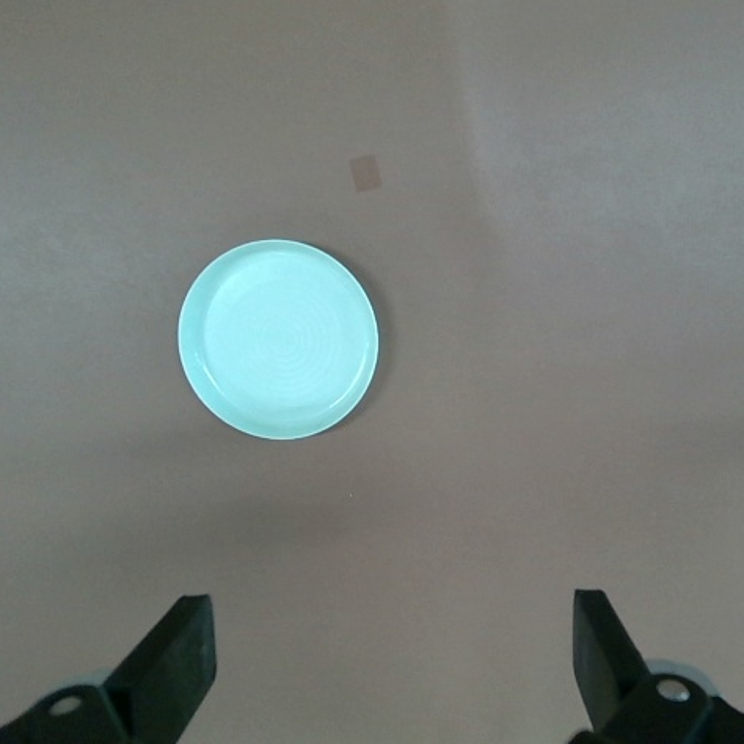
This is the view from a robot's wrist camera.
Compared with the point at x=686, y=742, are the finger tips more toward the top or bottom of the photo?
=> The finger tips are nearer the top of the photo than the point at x=686, y=742.
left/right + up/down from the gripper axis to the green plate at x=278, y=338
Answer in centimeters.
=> In the gripper's frame, pointing the fingers straight at the green plate at x=278, y=338 calls for a shift of 13.8 centimeters to the left and 6.0 centimeters up.
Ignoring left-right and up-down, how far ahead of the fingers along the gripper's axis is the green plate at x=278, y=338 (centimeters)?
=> To be level with the green plate at x=278, y=338, the gripper must still advance 41.5 centimeters.
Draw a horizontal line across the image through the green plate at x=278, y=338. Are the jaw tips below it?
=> Yes.
